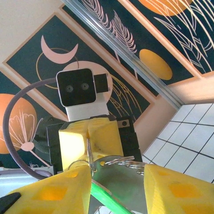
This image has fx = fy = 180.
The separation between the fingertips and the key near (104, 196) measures 27 mm.
